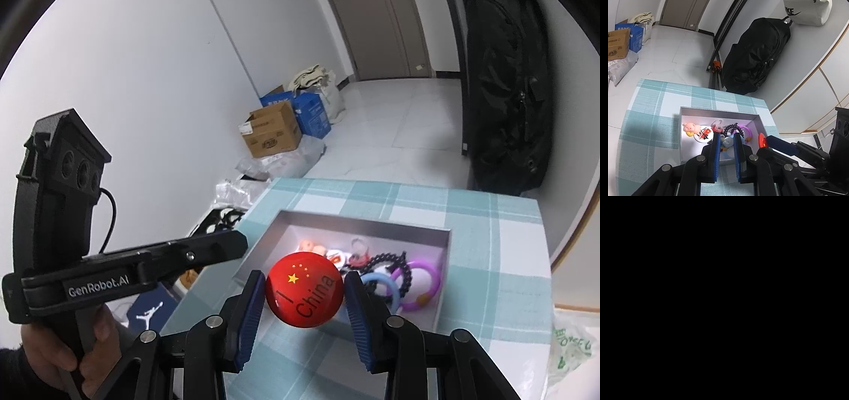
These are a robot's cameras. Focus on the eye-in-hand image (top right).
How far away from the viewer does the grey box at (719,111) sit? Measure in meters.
It's 0.220m away.
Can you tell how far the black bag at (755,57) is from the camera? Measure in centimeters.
45.1cm from the camera.
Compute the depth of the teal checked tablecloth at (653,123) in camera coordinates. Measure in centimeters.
Roughly 19.3cm from the viewpoint.
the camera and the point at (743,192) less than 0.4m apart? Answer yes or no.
yes
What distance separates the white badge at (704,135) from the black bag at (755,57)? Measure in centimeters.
About 37.8cm apart.
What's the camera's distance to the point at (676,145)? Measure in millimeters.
The camera is 190mm from the point at (676,145).
